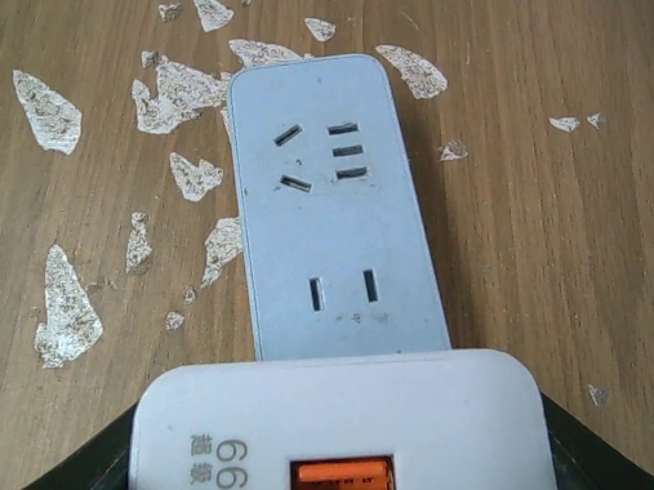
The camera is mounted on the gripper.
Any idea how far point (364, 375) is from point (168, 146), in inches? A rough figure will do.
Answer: They're about 5 in apart.
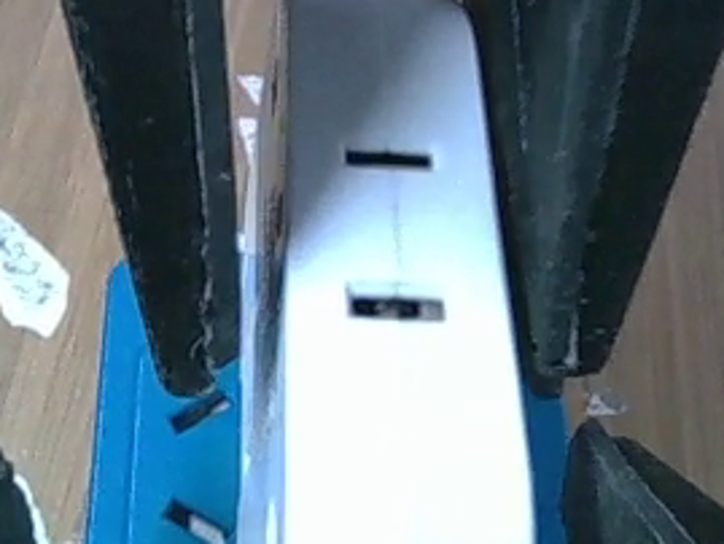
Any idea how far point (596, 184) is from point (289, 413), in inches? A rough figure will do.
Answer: They're about 1 in apart.
